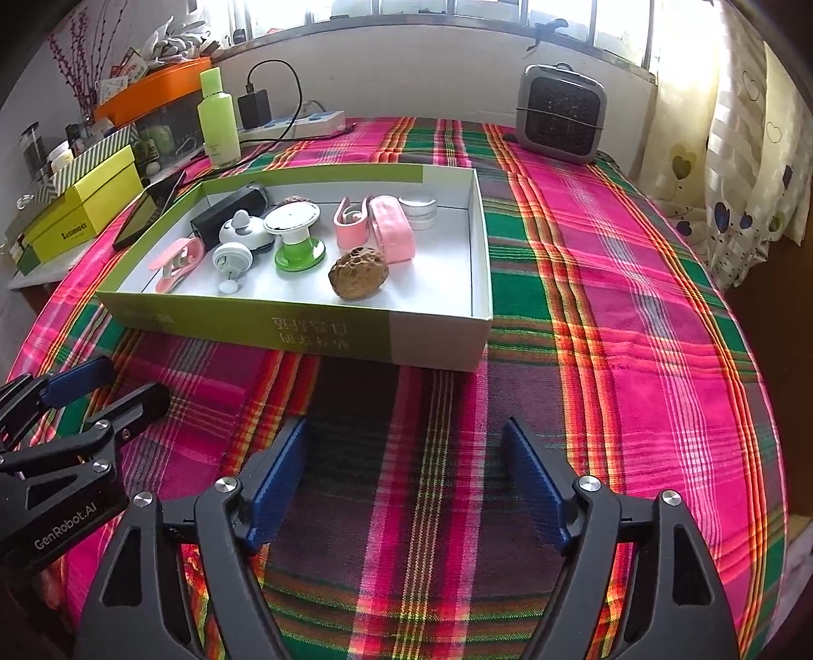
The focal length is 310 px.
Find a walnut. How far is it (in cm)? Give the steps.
Pixel: (356, 275)
Edges: (332, 286), (384, 260)
Size in pixels = √((384 - 332)² + (286 - 260)²) = 58 px
Actual size ≈ 2.8 cm
Distance from the camera = focal length × actual size / size in pixels = 310 × 2.8 / 58 = 15.0 cm
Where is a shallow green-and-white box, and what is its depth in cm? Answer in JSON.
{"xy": [430, 315], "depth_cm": 10.9}
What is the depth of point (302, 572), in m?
0.086
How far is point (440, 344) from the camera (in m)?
0.121
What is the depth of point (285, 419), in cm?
12.4
